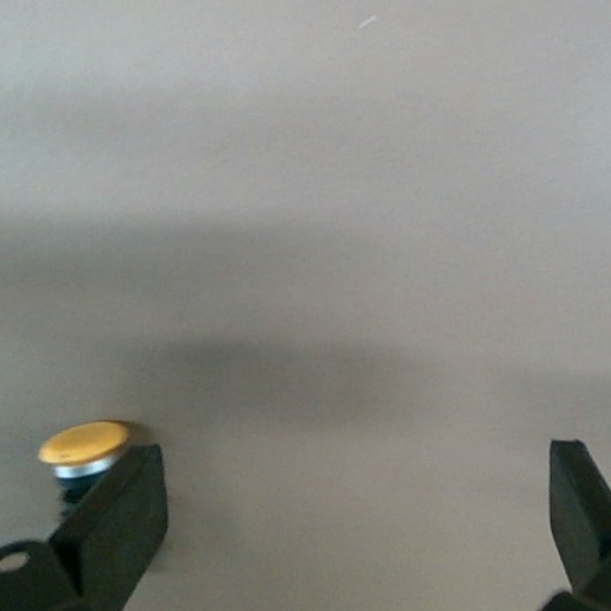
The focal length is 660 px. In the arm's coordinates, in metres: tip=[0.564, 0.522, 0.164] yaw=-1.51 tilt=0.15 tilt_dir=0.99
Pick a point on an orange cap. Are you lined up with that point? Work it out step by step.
Orange cap: at (83, 444)
Spot straight below the gripper: (416, 324)
Offset right in the picture ≈ -0.169 m
Offset up in the picture ≈ -0.061 m
Picture right, in the arm's axes = (cos(yaw), sin(yaw)) = (cos(-1.51), sin(-1.51)) = (0.061, -0.998)
Picture up, in the arm's axes = (-sin(yaw), cos(yaw)) = (0.998, 0.061)
Move = offset right * picture right + offset up * picture up = -0.169 * (0.061, -0.998) + (-0.061) * (0.998, 0.061) = (-0.071, 0.165) m
New position = tip + move = (0.564, 0.522) + (-0.071, 0.165) = (0.493, 0.687) m
Distance to move = sqrt((-0.071)^2 + 0.165^2) = 0.180 m
Lined up (within 0.02 m)? 0.180 >= 0.02, so no
